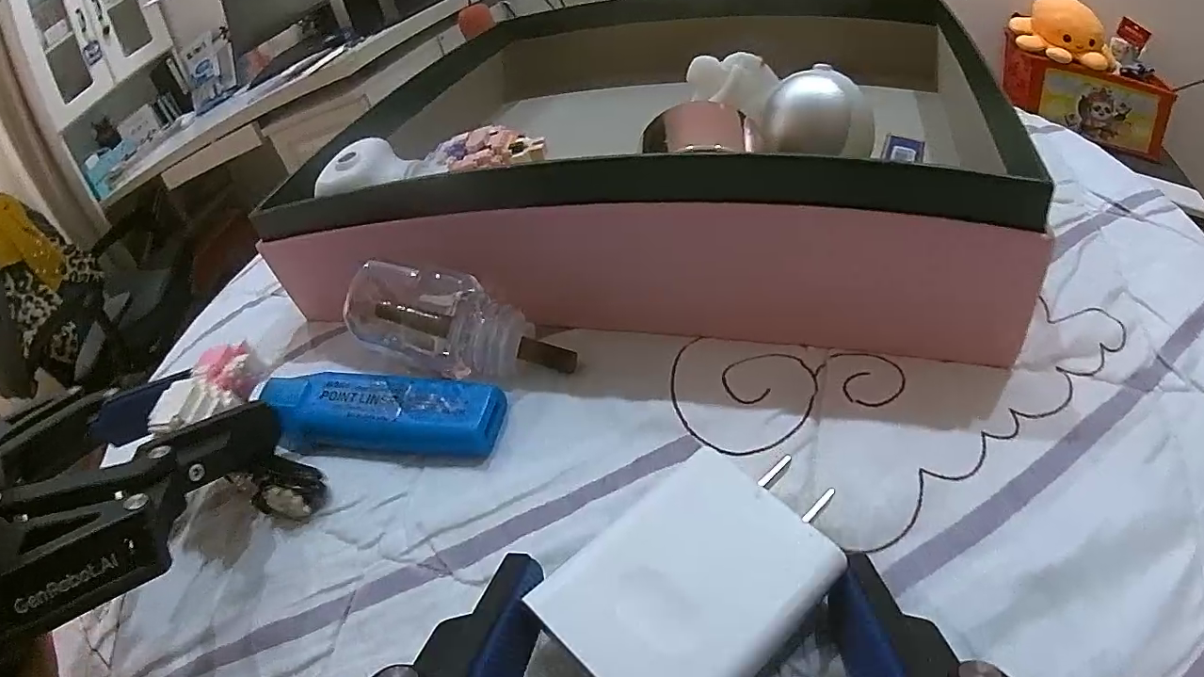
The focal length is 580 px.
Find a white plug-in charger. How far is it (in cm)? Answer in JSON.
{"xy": [675, 605], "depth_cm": 9.8}
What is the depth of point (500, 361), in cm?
16.5
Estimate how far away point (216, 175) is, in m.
1.58
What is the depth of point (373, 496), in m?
0.15
